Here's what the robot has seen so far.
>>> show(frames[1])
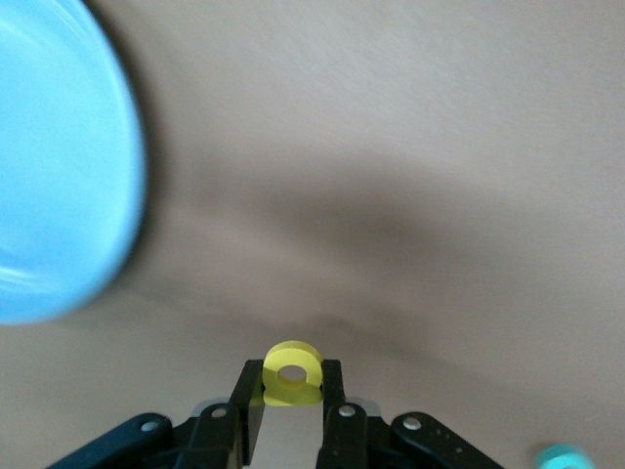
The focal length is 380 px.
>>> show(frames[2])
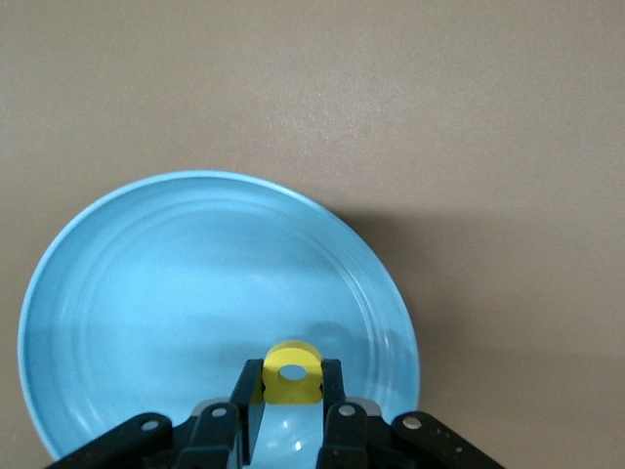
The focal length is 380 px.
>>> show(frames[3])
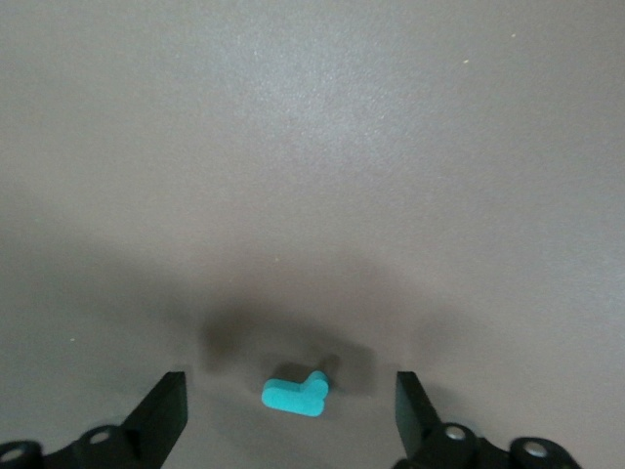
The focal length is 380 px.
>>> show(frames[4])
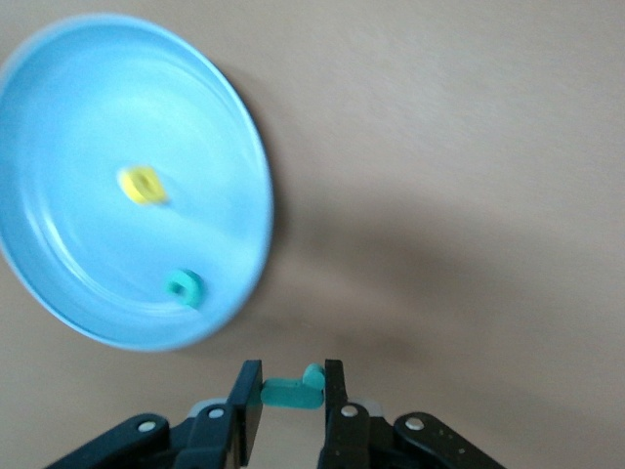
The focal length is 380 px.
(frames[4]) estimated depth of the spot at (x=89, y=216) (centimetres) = 25.7
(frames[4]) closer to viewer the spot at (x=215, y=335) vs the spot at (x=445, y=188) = spot at (x=445, y=188)
